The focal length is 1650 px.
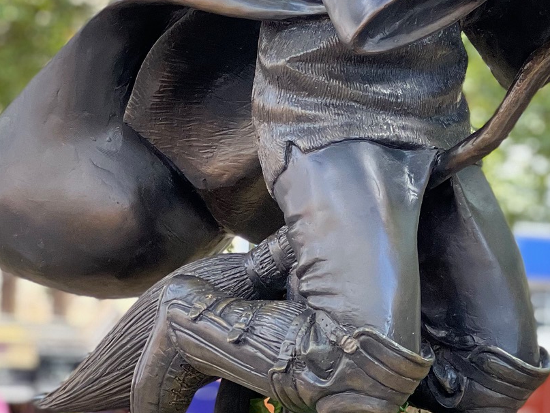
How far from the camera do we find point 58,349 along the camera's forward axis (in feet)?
109

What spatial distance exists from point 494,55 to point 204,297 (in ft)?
2.10

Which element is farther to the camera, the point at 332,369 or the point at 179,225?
the point at 179,225

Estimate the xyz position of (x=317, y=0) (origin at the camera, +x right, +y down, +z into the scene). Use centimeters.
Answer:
(7, -32, 251)

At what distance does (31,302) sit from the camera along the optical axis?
35.4m

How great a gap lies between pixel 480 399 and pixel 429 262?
0.77ft

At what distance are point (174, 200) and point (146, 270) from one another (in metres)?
0.13

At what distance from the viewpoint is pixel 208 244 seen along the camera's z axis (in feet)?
9.64

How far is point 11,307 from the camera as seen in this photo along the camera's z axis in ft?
109

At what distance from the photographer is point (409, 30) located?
2.36 meters

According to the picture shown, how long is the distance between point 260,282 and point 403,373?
0.39 metres

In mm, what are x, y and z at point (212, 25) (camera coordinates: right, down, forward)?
(-103, -300, 2725)

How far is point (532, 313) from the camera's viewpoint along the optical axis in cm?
262

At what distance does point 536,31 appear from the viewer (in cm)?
261

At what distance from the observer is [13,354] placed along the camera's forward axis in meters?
27.2

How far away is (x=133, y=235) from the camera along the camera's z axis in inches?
110

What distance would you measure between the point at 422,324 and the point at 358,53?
0.47 meters

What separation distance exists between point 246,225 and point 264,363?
19.6 inches

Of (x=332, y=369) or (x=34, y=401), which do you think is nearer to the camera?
(x=332, y=369)

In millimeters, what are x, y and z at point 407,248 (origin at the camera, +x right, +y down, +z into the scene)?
(191, 60, 2380)
